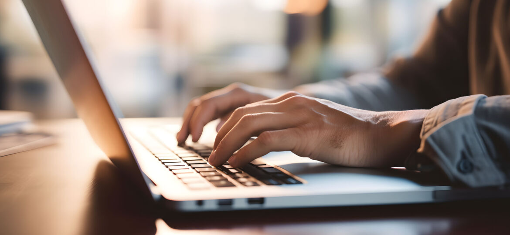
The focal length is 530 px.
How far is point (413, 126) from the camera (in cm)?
49.9
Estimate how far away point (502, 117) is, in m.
0.464
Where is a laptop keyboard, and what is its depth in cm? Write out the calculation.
Location: (203, 171)
Opposite edges: (132, 132), (300, 183)
Apparent size = sqrt((300 - 132)^2 + (183 - 132)^2) = 176 px
True size ≈ 15.8 cm
Distance = focal length * true size / apparent size = 530 * 15.8 / 176 = 47.6 cm
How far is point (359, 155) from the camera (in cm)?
49.8
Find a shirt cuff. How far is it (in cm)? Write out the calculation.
Location: (455, 145)
Opposite edges: (434, 107), (479, 186)
Apparent size = sqrt((479 - 434)^2 + (186 - 107)^2) = 91 px
True size ≈ 7.7 cm
Distance = focal length * true size / apparent size = 530 * 7.7 / 91 = 44.8 cm
